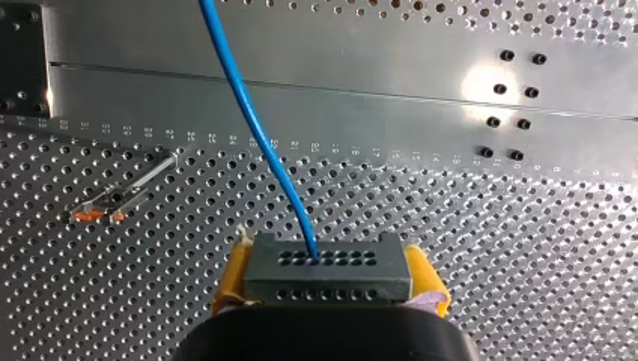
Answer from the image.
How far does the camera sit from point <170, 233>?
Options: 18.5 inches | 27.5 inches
18.5 inches
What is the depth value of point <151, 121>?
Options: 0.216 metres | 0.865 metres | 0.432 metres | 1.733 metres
0.432 metres
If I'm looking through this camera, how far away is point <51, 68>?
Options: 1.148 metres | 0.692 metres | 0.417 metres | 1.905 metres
0.417 metres
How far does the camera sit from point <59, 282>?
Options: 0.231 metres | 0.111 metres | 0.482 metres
0.482 metres
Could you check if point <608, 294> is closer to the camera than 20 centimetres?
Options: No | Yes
No
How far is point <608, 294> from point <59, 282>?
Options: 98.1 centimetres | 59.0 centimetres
59.0 centimetres
